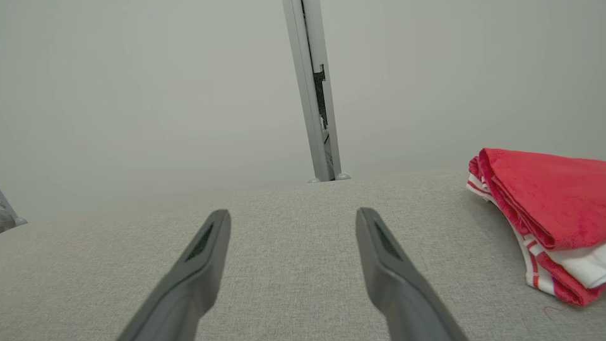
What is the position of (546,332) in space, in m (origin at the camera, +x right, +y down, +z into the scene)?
(0.158, 0.105, 0.204)

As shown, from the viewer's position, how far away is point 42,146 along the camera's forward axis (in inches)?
30.87

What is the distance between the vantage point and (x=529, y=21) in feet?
1.89

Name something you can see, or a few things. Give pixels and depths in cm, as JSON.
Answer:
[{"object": "garment", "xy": [573, 209], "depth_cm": 23.4}]

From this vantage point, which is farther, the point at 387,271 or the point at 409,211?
the point at 409,211

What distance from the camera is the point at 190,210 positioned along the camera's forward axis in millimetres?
460

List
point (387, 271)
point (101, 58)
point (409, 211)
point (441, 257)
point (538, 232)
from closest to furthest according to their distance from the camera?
point (387, 271) < point (538, 232) < point (441, 257) < point (409, 211) < point (101, 58)

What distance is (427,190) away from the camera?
389 mm

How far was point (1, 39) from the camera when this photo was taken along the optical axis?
25.86 inches

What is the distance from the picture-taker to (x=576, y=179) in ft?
0.88

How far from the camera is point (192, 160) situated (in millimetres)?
774

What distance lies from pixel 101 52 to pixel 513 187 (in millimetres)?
796

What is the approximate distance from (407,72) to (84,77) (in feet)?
2.39

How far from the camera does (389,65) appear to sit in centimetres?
64.0

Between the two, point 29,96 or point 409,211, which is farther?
point 29,96

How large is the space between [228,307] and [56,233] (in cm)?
41.9

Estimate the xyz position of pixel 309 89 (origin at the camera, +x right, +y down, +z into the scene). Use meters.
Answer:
(0.015, -0.177, 0.678)

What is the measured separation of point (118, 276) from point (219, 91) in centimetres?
46.1
